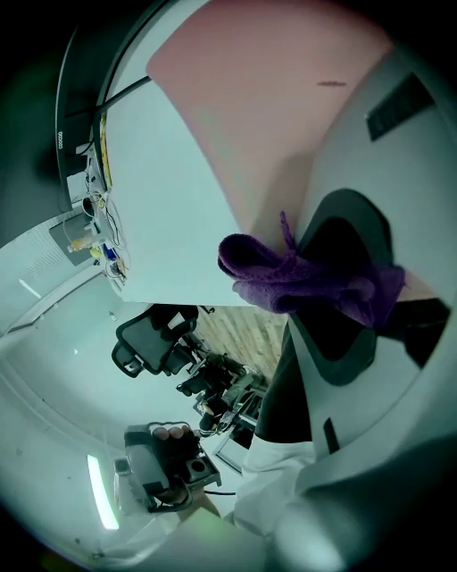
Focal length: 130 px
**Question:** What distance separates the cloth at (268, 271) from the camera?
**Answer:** 3.6 in.

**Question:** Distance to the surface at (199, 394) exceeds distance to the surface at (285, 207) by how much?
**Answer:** About 96.4 in.

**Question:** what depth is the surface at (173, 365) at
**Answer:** Estimated at 96.9 in.

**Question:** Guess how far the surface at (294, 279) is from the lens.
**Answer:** That's 3.3 in.

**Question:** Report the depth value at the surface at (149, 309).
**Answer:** Maybe 39.4 in.

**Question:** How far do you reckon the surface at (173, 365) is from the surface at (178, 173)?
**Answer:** Looks like 123.1 in.

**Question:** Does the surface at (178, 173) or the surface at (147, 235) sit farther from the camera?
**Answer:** the surface at (147, 235)

